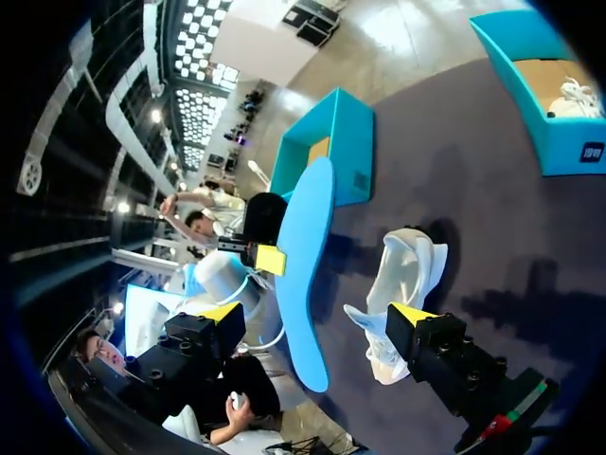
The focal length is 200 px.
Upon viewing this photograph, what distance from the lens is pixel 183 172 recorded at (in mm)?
6422

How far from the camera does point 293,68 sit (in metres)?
4.122

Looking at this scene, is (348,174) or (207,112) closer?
(348,174)

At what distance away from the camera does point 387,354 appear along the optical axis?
24.9 cm

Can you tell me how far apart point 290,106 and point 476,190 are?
4.846 meters

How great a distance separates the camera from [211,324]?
0.233ft

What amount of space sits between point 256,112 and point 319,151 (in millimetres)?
7611

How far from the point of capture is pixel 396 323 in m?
0.097

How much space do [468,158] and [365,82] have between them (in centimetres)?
233.7

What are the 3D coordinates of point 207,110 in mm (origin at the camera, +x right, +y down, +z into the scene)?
(-4223, -4765, 5825)

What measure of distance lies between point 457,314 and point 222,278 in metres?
0.458

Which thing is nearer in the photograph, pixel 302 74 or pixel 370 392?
pixel 370 392

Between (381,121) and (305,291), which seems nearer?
(305,291)

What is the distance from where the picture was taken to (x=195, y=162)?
21.655ft

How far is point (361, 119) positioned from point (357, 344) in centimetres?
58.1

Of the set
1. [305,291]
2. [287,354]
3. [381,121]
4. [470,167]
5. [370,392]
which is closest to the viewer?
[305,291]

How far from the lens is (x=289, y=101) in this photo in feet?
13.845

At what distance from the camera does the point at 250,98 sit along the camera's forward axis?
6012 millimetres

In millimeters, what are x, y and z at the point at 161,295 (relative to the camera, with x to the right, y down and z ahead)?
(-1438, 576, 1371)

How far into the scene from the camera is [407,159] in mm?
399

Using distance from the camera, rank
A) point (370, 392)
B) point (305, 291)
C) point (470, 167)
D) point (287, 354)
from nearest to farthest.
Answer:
point (305, 291), point (470, 167), point (370, 392), point (287, 354)

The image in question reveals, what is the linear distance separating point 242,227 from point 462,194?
1.230ft

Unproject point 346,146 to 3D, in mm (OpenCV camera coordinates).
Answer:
(70, -206, 440)
